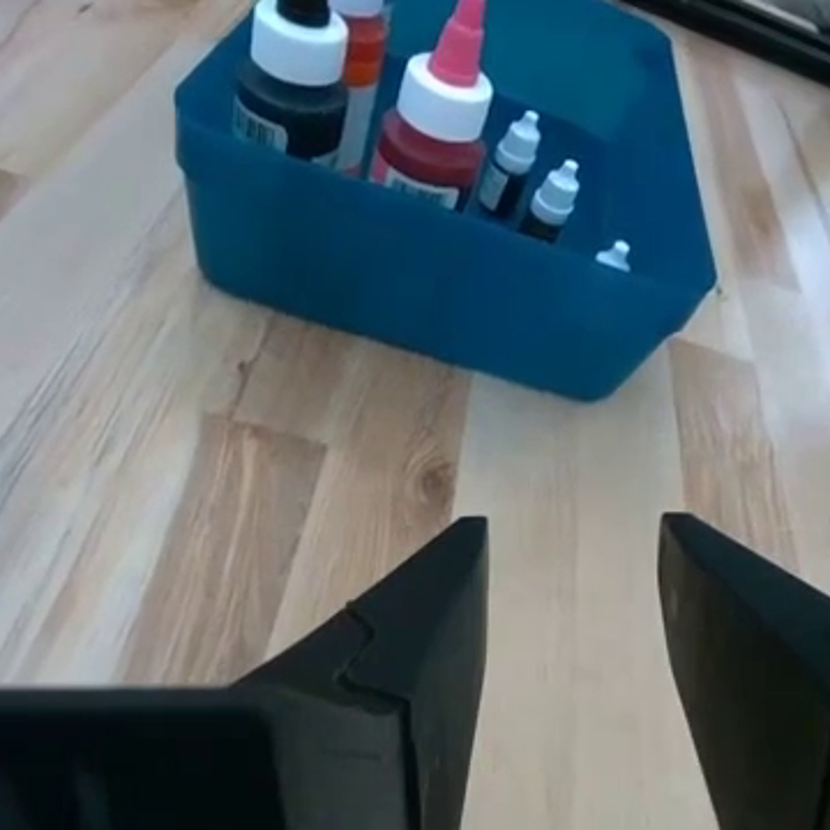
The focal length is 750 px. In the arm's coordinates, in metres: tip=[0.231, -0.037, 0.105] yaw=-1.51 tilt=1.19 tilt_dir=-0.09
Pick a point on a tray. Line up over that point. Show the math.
Tray: at (439, 254)
Going straight down, the gripper lands at: (395, 814)
Gap right in the image ≈ -0.018 m (as if seen from straight overhead; perspective puts the point's pixel right of the landing spot)
Gap up in the image ≈ 0.153 m
Image right, in the arm's axes = (cos(yaw), sin(yaw)) = (cos(-1.51), sin(-1.51)) = (0.061, -0.998)
Image up, in the arm's axes = (-sin(yaw), cos(yaw)) = (0.998, 0.061)
Move = gap right * image right + gap up * image up = -0.018 * (0.061, -0.998) + 0.153 * (0.998, 0.061) = (0.152, 0.027) m
Target = tip + move = (0.231, -0.037) + (0.152, 0.027) = (0.383, -0.010) m
Length of the move = sqrt(0.152^2 + 0.027^2) = 0.154 m
Lined up already (within 0.02 m)? 0.154 >= 0.02, so no
